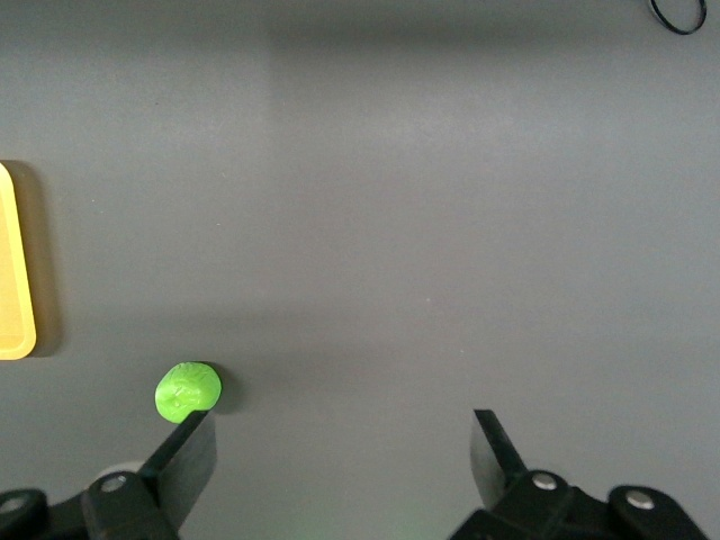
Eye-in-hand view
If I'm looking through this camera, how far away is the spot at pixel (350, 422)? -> Approx. 61.9 centimetres
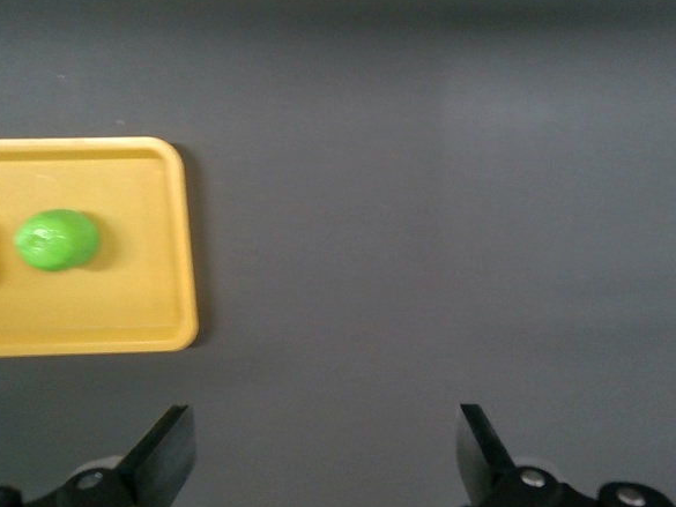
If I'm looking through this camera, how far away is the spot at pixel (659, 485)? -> Approx. 66.7 centimetres
